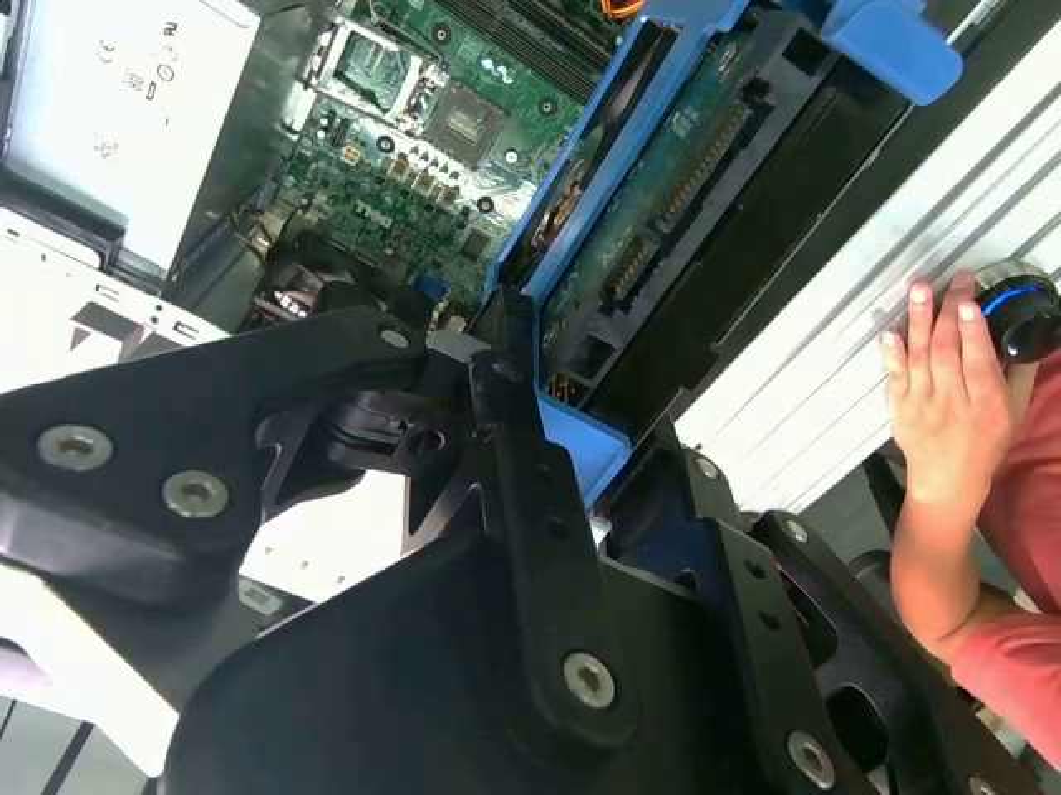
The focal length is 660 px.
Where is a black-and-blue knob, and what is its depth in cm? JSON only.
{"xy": [1020, 317], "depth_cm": 46.0}
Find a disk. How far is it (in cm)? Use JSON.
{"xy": [663, 184], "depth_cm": 12.2}
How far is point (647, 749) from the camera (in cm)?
6.9
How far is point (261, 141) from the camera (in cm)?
37.1
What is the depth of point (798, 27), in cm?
10.2
